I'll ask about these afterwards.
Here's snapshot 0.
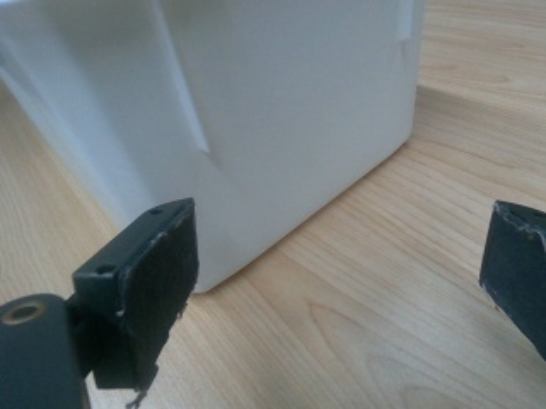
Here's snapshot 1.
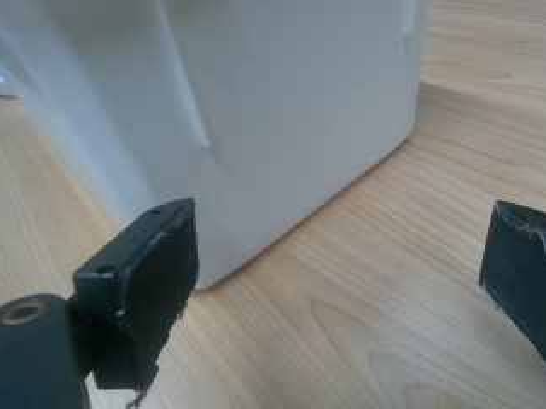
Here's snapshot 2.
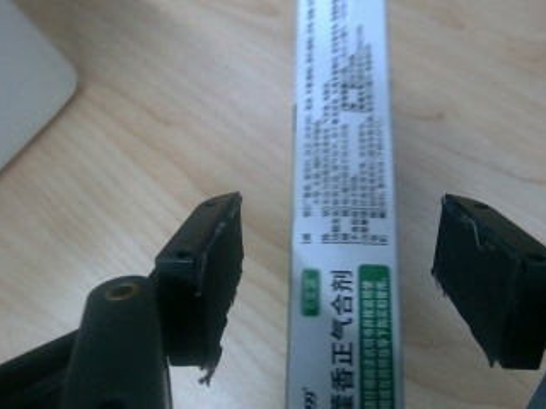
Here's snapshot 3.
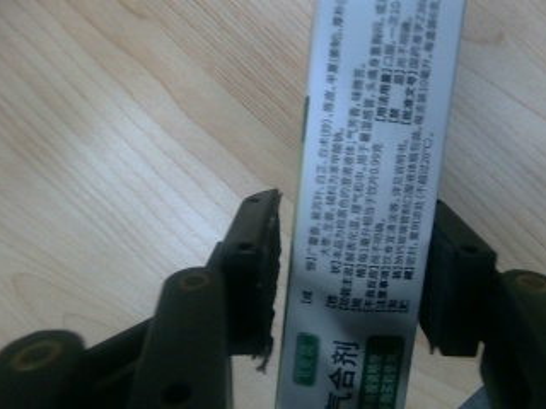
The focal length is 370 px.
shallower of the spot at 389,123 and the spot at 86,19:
The spot at 389,123
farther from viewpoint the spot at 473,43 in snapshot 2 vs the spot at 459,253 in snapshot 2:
The spot at 473,43 in snapshot 2
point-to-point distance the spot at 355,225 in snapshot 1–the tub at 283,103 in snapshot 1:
2.8 in
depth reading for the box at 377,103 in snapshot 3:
2.7 in
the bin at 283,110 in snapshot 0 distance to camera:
5.3 in
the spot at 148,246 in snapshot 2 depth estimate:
7.7 in
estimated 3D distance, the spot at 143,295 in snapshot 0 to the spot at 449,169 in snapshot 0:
6.8 in
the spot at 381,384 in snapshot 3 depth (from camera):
3.0 in
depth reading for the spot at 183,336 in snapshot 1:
5.8 in
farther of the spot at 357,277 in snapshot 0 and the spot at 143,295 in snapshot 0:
The spot at 357,277 in snapshot 0
